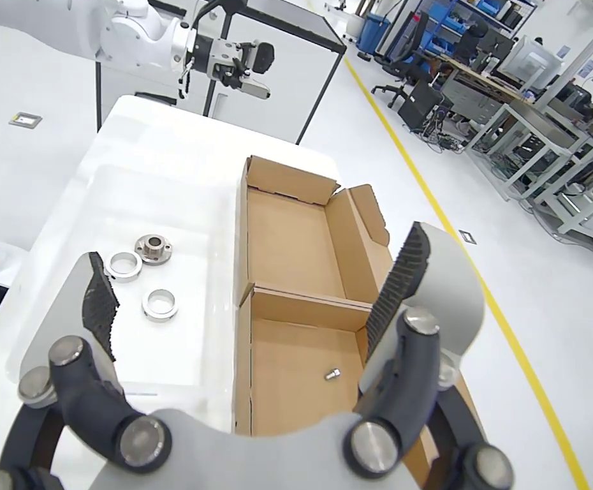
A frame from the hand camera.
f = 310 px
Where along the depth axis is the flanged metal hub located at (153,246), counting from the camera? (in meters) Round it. That's 0.43 m.
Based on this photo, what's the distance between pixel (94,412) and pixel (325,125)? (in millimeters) I get 3032 mm.
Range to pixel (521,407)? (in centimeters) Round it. Somewhere near 161 cm.
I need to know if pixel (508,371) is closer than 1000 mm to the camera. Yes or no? no
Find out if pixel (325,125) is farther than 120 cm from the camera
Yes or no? yes
